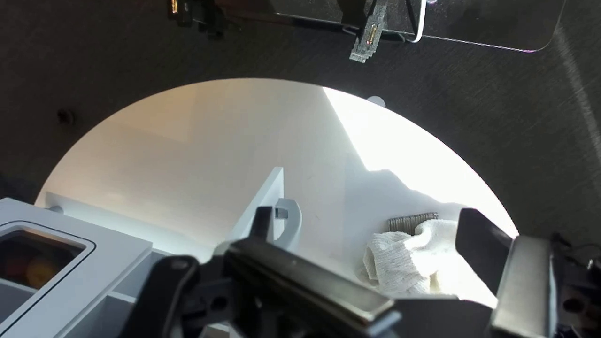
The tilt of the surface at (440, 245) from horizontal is 33 deg.
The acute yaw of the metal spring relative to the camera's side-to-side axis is 12 deg.
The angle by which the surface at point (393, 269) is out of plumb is 74 deg.
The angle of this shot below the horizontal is 73 deg.
